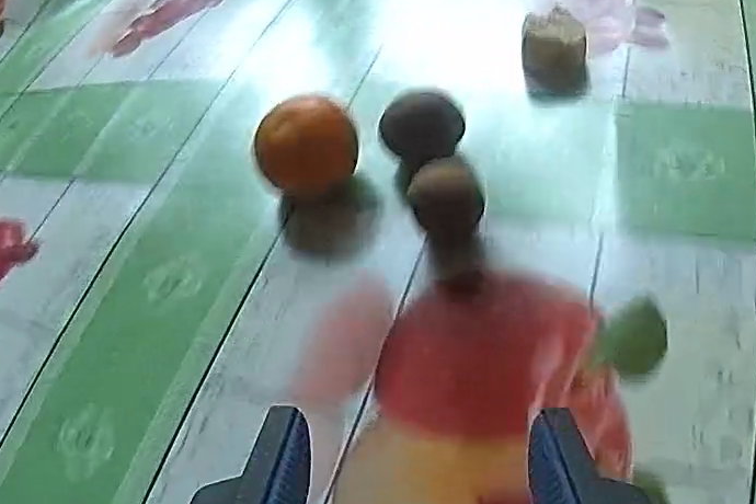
Query: From this camera angle, which side of the orange at column 307, row 138 should you search to find the small brown round fruit at column 423, row 124: left or right?
Result: right
Query: To have a horizontal scan of the image reach the small brown round fruit at column 423, row 124 only after the orange at column 307, row 138, should it begin at the left or right edge?
Result: left
